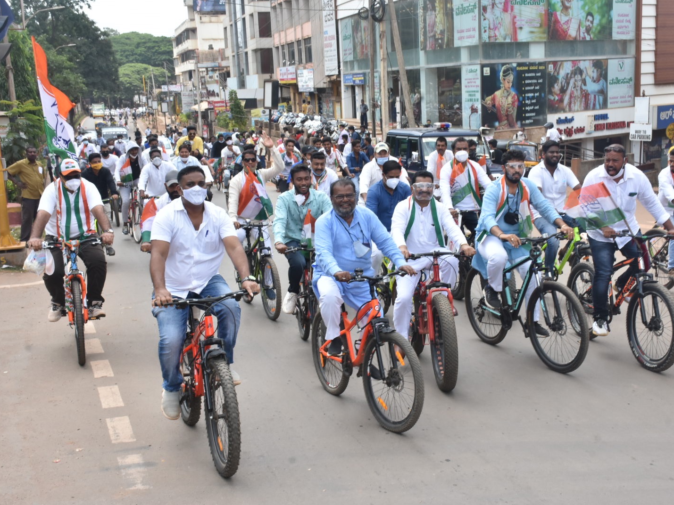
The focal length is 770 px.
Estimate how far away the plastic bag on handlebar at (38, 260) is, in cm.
787.1
